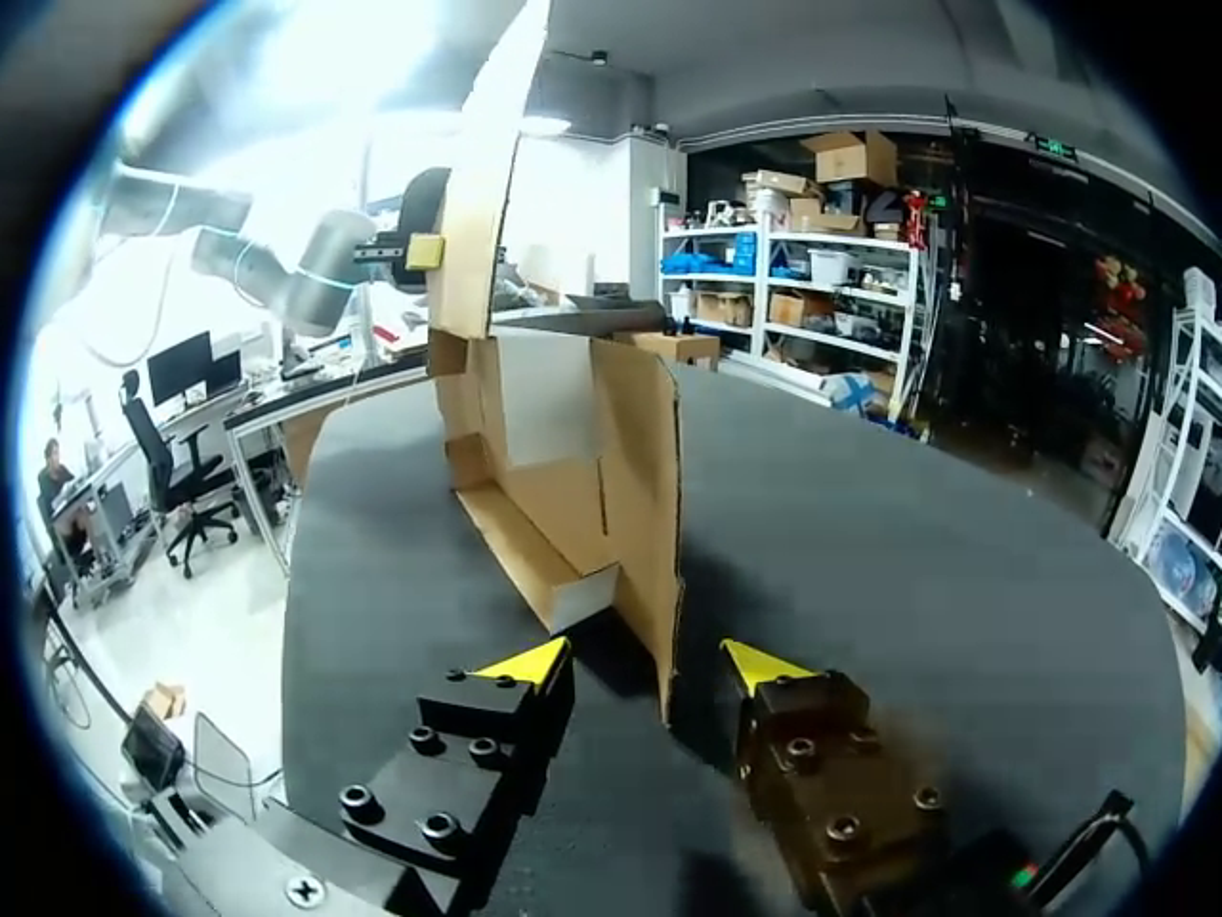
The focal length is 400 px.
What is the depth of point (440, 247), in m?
0.196
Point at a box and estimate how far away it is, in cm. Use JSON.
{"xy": [684, 348], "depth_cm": 207.6}
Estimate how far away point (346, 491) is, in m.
0.325
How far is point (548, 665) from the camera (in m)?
0.095
